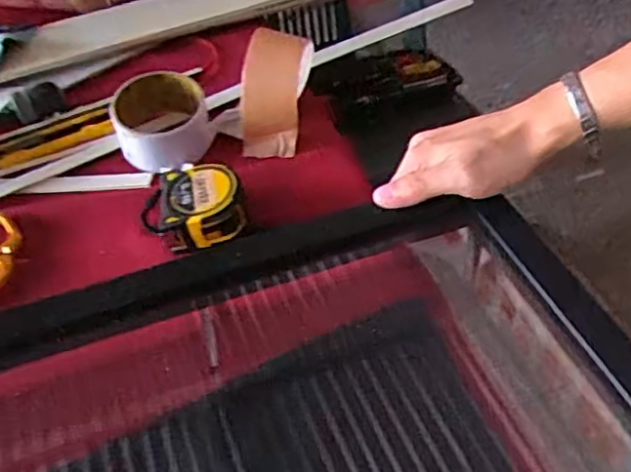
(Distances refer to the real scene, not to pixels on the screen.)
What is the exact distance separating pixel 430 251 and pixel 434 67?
854mm

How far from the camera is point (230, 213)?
19.22 inches

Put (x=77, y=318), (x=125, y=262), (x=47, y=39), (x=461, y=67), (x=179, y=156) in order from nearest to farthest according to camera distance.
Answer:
1. (x=77, y=318)
2. (x=125, y=262)
3. (x=179, y=156)
4. (x=47, y=39)
5. (x=461, y=67)

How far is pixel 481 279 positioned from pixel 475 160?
0.11 m

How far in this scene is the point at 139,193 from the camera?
55.4cm

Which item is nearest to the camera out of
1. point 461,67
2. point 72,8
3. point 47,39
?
point 47,39

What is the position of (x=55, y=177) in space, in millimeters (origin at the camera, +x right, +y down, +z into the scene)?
(-236, -54, 583)

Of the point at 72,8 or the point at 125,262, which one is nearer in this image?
the point at 125,262

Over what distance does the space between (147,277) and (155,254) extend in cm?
8.0

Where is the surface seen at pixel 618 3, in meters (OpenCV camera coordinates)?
(1.052, -0.808, 2.229)

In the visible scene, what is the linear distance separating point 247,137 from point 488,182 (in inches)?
9.44

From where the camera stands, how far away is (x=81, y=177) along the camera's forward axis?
0.58m

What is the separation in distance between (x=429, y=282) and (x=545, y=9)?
191.4 cm

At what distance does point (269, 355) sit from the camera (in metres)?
0.47

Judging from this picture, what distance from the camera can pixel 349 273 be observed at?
0.47 meters

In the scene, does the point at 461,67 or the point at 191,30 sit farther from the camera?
the point at 461,67

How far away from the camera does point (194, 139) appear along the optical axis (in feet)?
1.85

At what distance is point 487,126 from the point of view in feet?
1.42

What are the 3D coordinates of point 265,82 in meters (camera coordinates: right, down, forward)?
(-0.044, -0.135, 0.564)

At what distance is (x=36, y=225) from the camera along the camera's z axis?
21.11 inches

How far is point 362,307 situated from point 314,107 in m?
0.23

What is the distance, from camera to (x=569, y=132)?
16.28 inches

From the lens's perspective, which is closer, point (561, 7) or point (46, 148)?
point (46, 148)
